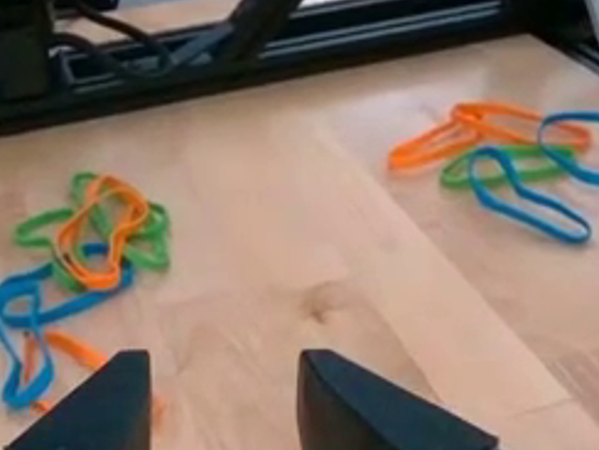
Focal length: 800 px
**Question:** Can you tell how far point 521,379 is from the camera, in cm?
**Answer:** 33.4 centimeters

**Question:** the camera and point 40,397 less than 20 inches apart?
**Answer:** yep

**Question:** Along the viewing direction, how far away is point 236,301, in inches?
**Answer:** 14.4 inches

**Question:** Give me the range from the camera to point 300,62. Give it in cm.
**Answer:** 54.6 centimeters

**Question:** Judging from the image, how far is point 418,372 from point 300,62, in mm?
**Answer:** 275 millimeters

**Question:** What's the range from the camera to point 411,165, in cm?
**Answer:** 46.1 centimeters

